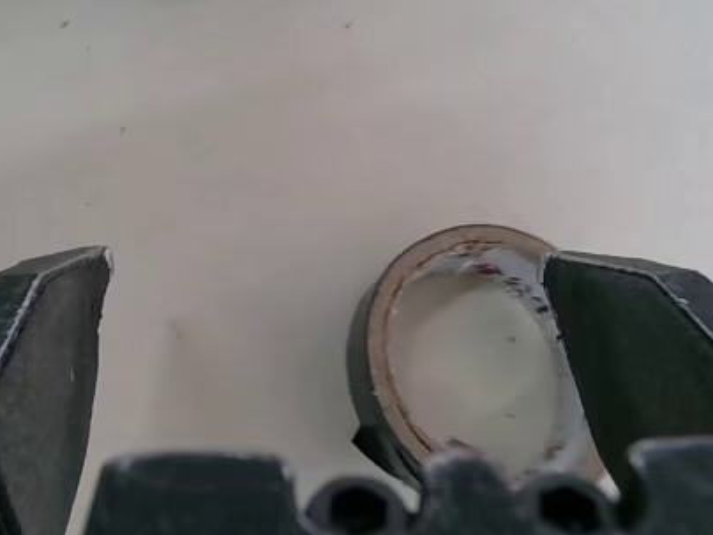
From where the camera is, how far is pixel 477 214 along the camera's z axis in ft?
0.49

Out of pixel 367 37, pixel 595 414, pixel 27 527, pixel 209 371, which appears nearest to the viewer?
pixel 27 527

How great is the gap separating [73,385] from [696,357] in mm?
69

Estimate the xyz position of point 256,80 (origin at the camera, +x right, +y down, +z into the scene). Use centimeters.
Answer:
(-2.1, -4.0, 14.7)

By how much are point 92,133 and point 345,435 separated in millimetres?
76

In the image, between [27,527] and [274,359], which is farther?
[274,359]

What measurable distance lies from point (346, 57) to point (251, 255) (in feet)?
0.17

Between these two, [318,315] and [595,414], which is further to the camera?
[318,315]

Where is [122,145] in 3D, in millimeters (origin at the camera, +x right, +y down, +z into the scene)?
(-46, -24, 136)

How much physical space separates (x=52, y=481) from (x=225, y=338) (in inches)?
2.23

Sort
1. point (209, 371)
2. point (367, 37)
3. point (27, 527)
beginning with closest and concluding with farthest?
point (27, 527)
point (209, 371)
point (367, 37)

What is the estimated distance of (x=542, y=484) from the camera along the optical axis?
6.0 cm

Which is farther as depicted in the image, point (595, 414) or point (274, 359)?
point (274, 359)

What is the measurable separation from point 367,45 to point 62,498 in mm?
115

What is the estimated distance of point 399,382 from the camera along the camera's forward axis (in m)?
0.13

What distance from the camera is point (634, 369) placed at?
87 mm

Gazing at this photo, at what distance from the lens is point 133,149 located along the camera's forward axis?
0.446 ft

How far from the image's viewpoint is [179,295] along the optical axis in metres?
0.13

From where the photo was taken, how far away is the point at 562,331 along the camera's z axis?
10.8 centimetres

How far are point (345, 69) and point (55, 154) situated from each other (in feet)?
0.21

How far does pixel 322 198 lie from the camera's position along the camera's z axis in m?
0.14

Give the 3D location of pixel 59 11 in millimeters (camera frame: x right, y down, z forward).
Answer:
(-62, -54, 141)

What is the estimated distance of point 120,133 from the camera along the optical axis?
136mm
